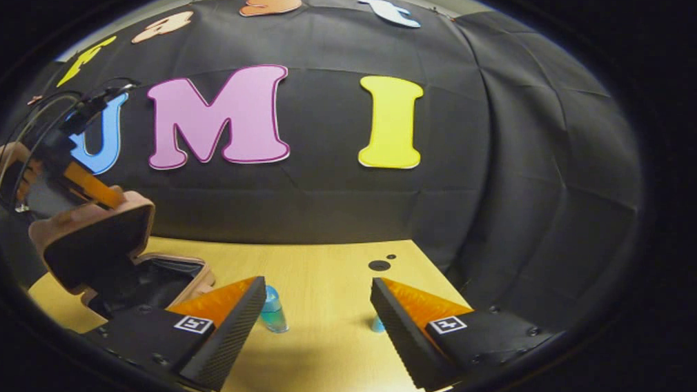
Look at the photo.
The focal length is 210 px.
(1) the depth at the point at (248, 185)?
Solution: Around 446 millimeters
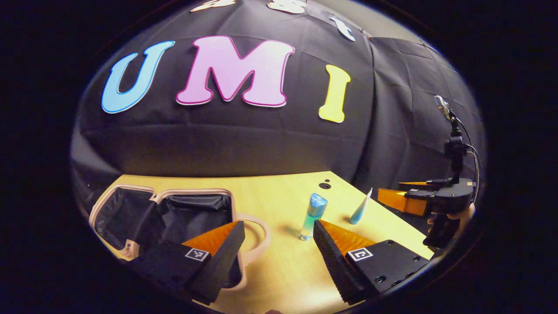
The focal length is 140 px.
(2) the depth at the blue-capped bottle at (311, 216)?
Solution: Around 250 millimeters
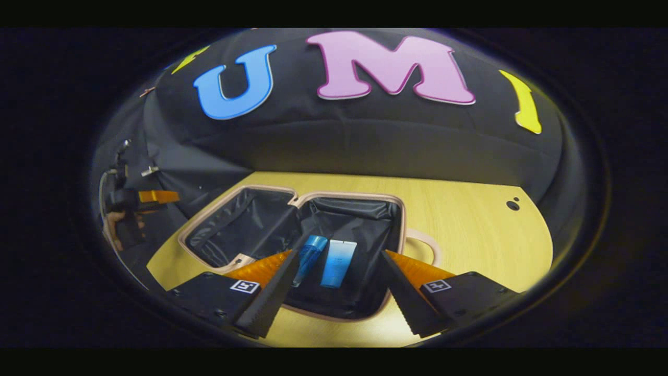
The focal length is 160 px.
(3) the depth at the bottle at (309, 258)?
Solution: Around 274 millimeters
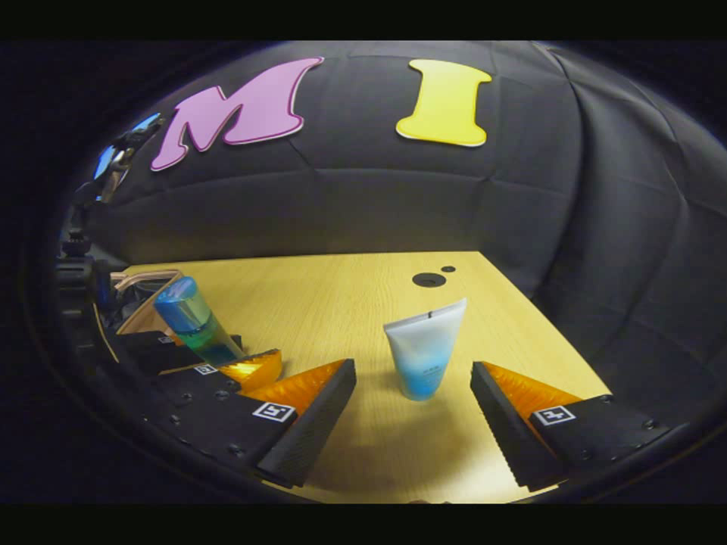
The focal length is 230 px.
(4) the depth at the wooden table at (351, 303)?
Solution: Around 313 millimeters
